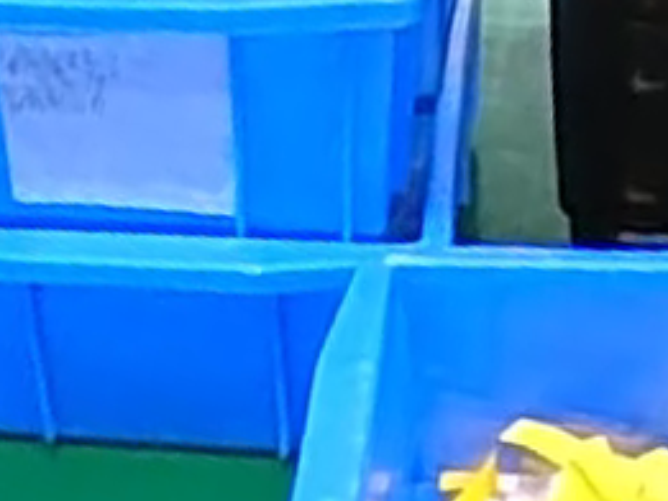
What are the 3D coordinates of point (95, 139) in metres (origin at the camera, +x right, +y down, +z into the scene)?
(-0.051, -0.024, 0.363)

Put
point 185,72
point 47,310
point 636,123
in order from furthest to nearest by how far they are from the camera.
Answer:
point 636,123 → point 47,310 → point 185,72

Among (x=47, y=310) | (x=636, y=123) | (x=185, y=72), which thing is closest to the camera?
(x=185, y=72)

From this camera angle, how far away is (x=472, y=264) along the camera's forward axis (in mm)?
352

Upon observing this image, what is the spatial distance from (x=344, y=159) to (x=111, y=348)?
3.01 inches

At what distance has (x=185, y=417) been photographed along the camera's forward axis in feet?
1.33

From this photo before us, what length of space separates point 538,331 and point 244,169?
0.07m

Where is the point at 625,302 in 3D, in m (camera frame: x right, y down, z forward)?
(0.059, 0.011, 0.358)

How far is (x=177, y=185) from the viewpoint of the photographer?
14.35 inches

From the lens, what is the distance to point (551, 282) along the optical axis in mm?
356

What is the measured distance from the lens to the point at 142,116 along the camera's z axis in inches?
14.08

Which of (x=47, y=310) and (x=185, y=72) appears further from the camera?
(x=47, y=310)

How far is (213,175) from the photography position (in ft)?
1.19

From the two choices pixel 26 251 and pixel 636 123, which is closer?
pixel 26 251

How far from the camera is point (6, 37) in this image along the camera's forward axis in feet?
1.15

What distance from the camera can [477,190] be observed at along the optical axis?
535 millimetres

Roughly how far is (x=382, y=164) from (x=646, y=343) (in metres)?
0.07

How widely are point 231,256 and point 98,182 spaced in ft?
0.11

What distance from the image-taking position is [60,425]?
40.5 centimetres

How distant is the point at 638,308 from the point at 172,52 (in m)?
0.11

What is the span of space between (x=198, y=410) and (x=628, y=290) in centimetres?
10.6

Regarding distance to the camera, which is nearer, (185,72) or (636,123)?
(185,72)

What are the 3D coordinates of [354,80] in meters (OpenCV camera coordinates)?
(0.004, -0.034, 0.347)
